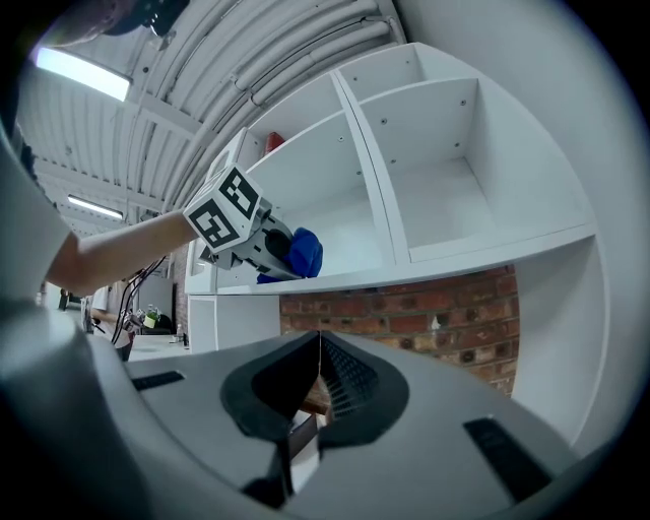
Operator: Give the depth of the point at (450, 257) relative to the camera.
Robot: Depth: 127 millimeters.
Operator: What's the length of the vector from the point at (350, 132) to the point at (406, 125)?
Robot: Straight line: 126 millimeters.
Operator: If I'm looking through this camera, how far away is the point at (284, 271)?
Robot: Close to 233 millimeters.
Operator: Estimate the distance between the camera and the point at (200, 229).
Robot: It's roughly 156 millimeters from the lens.
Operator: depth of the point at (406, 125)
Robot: The depth is 248 millimeters.
